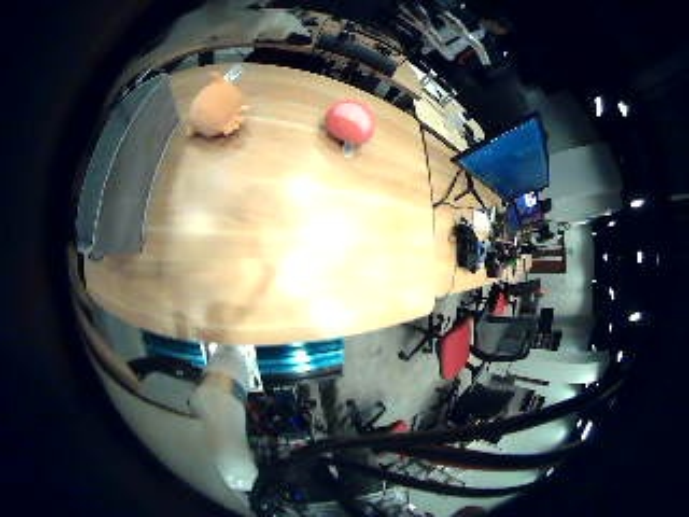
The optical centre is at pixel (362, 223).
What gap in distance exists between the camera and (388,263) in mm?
399

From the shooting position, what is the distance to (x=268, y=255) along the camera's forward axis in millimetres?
275

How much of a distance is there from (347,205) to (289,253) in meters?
0.16

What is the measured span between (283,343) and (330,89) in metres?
0.68

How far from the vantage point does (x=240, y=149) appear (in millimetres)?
264

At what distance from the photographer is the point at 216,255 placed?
22.9 cm

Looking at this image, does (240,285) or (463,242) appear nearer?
(240,285)

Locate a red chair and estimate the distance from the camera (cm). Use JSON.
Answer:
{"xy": [457, 345], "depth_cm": 94.0}

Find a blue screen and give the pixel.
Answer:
(509,156)

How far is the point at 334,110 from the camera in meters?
0.30

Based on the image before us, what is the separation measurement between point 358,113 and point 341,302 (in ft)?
1.38

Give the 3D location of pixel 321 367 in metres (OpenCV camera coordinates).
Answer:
(-0.097, 0.345, 0.343)

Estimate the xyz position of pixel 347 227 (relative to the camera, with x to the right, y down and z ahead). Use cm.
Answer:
(-2.5, -1.8, 35.9)

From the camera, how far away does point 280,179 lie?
30.2cm

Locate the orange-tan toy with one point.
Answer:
(216, 108)

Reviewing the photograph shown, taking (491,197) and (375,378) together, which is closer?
(491,197)

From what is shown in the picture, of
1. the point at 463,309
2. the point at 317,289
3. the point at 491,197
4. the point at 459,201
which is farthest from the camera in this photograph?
the point at 463,309

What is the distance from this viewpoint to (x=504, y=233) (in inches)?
40.34

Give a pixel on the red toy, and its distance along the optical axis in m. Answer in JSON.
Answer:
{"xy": [349, 123], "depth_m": 0.311}

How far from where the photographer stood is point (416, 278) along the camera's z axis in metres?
0.44

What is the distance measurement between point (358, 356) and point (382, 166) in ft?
4.39
